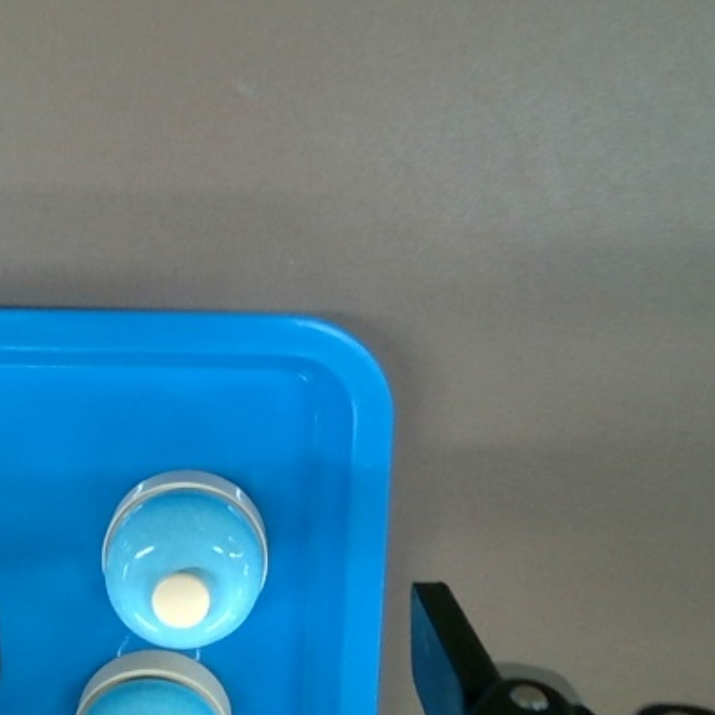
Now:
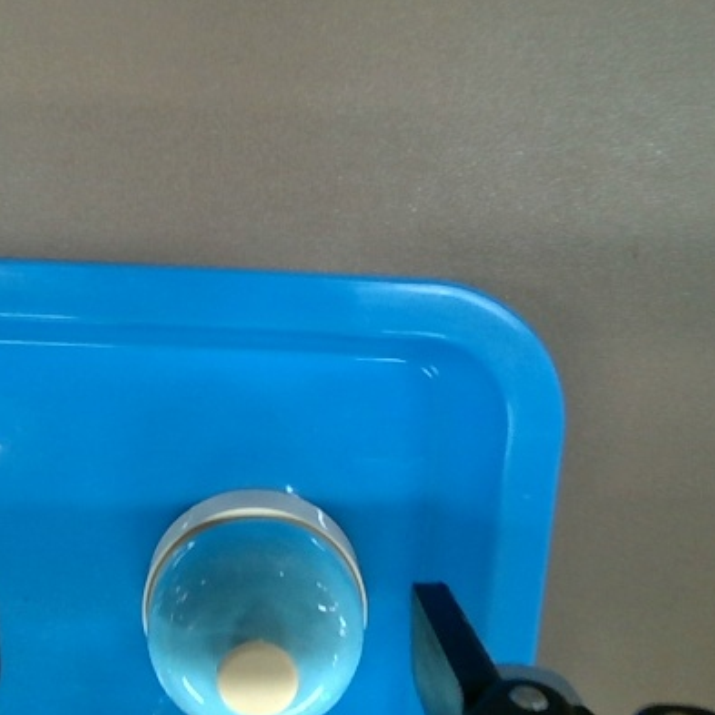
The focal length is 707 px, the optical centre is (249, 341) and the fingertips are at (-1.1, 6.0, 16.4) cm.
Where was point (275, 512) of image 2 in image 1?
[195, 485]
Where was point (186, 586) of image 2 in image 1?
[130, 541]
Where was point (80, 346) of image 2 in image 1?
[49, 367]
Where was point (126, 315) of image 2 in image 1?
[80, 346]
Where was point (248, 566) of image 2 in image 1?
[174, 523]
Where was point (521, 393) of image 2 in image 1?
[361, 394]
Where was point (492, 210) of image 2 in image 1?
[348, 261]
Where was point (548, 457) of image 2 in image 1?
[382, 437]
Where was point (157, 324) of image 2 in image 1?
[103, 352]
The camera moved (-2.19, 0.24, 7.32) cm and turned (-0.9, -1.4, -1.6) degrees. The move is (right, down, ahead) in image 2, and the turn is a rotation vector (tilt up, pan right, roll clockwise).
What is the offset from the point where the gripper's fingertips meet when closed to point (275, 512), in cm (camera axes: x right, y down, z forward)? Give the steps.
Match in image 1: (195, 485)
Lens distortion: small
With the camera's turn undone = (195, 485) rotated by (0.9, 1.4, 1.6) degrees = (209, 472)
Parallax in x = 209 - 275 = -66 px
Pixels from centre = 209 - 249 = -40 px
Depth = (focal length × move right - pixels from centre × move ahead) / parallax = (707 × (-2.19) - (-40) × 7.32) / (-66) = (-1548.33 - (-292.8)) / (-66) = -1255.53 / (-66) = 19.0 cm
Right of the camera = (x - centre x) × depth / focal length = (275 - 249) × 19.0 / 707 = 0.7 cm
Down from the camera = (y - centre y) × depth / focal length = (512 - 341) × 19.0 / 707 = 4.6 cm
From the fingertips = (right, down, depth) - fingertips = (0.7, 4.6, 19.0) - (-1.1, 6.0, 16.4) = (1.8, -1.4, 2.6) cm
If I closed now, would that point be between the fingertips? no
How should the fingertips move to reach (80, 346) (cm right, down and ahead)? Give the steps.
Match in image 1: (49, 367)
Lens distortion: small, but there's too little parallax to triangulate reliably
Depth by eye ≈ 19.7 cm
Right of the camera = (x - centre x) × depth / focal length = (80 - 249) × 19.7 / 707 = -4.7 cm
Down from the camera = (y - centre y) × depth / focal length = (346 - 341) × 19.7 / 707 = 0.1 cm
From the fingertips = (right, down, depth) - fingertips = (-4.7, 0.1, 19.7) - (-1.1, 6.0, 16.4) = (-3.6, -5.9, 3.3) cm
If I closed now, would that point be between the fingertips? no
